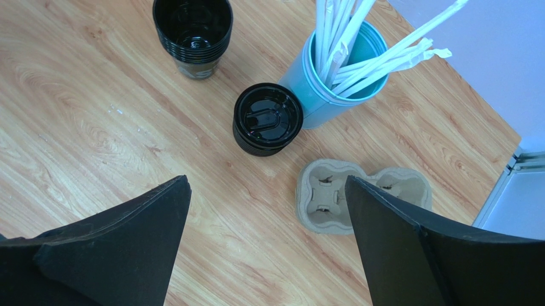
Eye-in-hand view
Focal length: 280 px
- sideways alignment to the cups: left by 105 mm
- the moulded cup tray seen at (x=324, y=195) horizontal side vs hand: right
- Euclidean distance to the lids from fingertips: 227 mm
